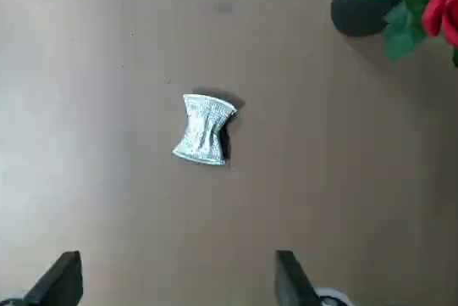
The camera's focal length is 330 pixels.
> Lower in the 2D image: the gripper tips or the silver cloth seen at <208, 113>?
the gripper tips
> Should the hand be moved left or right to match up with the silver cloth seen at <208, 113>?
right
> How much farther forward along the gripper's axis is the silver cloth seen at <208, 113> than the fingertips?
around 41.4 cm
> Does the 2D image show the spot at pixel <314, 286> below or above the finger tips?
below
